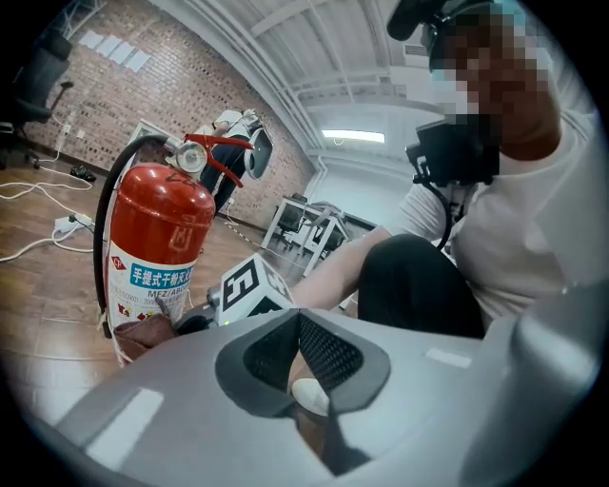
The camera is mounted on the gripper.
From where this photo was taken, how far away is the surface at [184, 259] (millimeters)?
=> About 120 millimeters.
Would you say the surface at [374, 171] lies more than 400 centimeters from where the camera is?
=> Nope.
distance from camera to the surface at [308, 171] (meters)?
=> About 3.241 meters.
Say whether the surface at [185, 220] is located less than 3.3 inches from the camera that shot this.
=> Nope.
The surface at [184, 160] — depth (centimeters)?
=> About 10.1 centimeters.
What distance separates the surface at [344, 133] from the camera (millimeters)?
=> About 1787 millimeters.
